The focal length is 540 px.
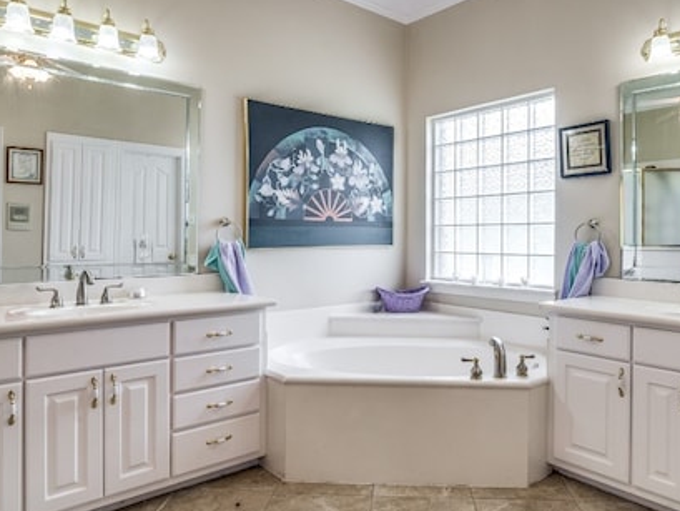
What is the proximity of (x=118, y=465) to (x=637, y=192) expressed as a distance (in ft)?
9.13

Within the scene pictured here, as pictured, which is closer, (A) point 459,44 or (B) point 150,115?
(B) point 150,115

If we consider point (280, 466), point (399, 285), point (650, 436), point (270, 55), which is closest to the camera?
point (650, 436)

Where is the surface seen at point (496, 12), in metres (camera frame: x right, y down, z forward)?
(1.02, -1.58, 3.38)

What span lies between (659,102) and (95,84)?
2.84 meters

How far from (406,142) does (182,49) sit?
1.73 meters

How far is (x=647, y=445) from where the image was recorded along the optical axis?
2.21 meters

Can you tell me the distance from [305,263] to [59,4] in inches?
74.3

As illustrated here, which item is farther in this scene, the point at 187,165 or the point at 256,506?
the point at 187,165

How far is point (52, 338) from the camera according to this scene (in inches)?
84.9

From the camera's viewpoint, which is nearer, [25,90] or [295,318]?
[25,90]

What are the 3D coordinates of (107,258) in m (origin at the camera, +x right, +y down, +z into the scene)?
(-1.15, 0.01, 2.77)

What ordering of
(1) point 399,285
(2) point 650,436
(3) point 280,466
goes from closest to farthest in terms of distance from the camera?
(2) point 650,436
(3) point 280,466
(1) point 399,285

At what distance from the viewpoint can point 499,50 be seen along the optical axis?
3.37m

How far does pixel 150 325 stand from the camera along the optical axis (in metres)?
2.40

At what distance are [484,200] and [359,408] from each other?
178cm

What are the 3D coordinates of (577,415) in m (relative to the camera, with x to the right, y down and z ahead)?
(1.12, 0.75, 2.48)

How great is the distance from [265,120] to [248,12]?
65cm

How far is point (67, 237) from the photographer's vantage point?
266cm

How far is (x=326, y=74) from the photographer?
3569 mm

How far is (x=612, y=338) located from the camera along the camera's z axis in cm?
233

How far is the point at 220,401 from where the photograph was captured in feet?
8.56

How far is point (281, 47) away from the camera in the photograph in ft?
11.0
